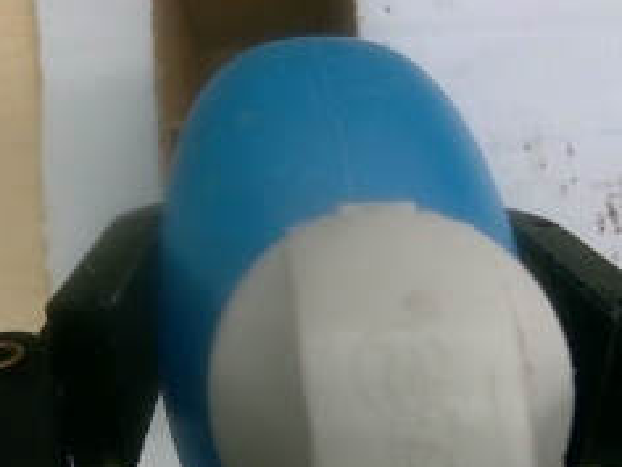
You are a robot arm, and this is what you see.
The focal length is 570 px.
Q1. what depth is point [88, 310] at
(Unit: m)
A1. 0.071

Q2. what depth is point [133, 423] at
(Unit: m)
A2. 0.080

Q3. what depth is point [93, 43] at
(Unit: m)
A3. 0.440

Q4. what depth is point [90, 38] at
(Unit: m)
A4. 0.441

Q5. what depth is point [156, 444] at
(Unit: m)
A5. 0.423

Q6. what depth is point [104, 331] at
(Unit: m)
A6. 0.072

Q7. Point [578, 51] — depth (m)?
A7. 0.445

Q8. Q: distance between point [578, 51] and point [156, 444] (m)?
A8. 0.436

